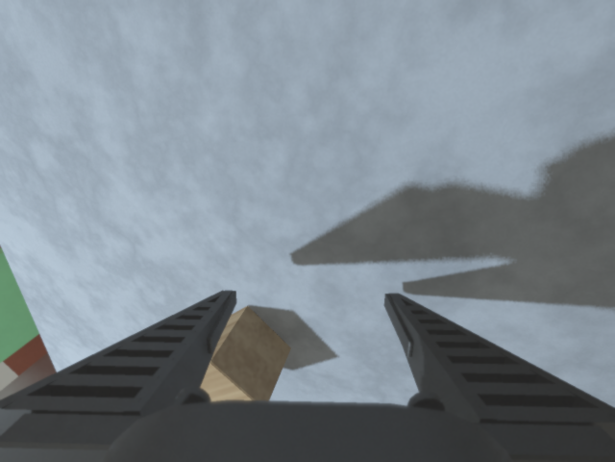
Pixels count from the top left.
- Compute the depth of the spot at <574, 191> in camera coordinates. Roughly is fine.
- 8 centimeters
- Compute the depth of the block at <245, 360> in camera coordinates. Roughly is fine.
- 13 centimeters
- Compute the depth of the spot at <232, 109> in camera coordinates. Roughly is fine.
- 10 centimeters
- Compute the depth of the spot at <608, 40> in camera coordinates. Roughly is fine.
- 6 centimeters
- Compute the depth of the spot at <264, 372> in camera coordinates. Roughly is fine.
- 14 centimeters
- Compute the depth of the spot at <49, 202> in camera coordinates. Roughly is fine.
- 15 centimeters
